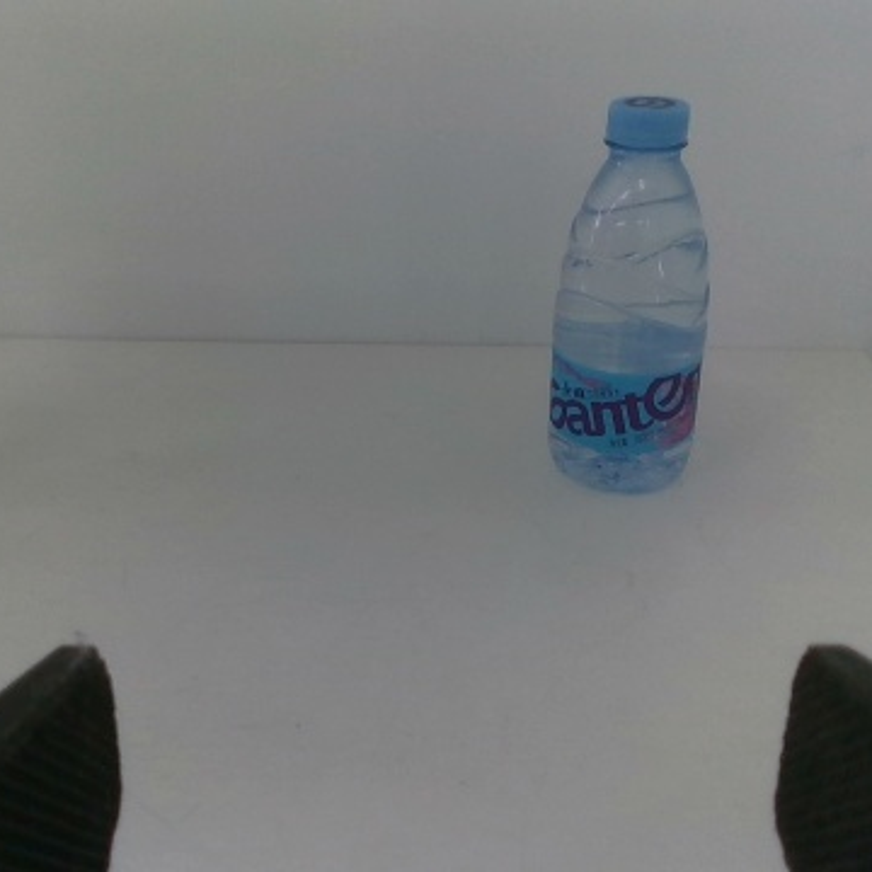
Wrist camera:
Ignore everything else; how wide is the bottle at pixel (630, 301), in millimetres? 60mm
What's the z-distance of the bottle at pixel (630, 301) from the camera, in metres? 0.444m
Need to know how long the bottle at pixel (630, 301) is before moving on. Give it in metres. 0.164m
